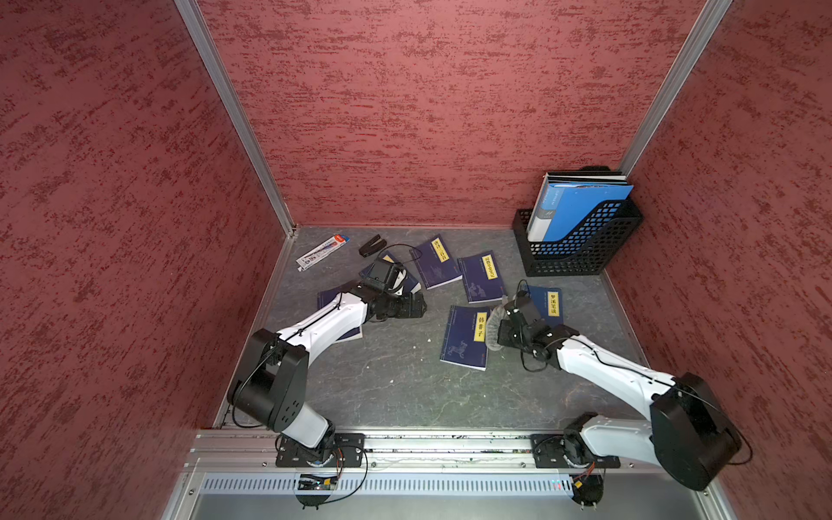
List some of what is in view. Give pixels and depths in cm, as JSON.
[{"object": "blue book Tang poems", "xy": [437, 268], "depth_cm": 109.9}, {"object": "black stapler", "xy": [378, 242], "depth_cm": 115.9}, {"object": "black mesh file holder", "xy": [572, 248], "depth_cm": 109.9}, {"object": "white red pen package", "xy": [334, 242], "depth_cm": 116.7}, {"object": "dark folders behind blue", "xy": [554, 176], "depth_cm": 95.4}, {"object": "blue folder", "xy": [558, 208], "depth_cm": 95.8}]
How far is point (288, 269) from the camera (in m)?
1.120
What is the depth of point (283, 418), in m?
0.452
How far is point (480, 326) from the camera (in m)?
0.945
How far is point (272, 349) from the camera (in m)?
0.488
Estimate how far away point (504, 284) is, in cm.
107.1
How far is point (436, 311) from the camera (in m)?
1.002
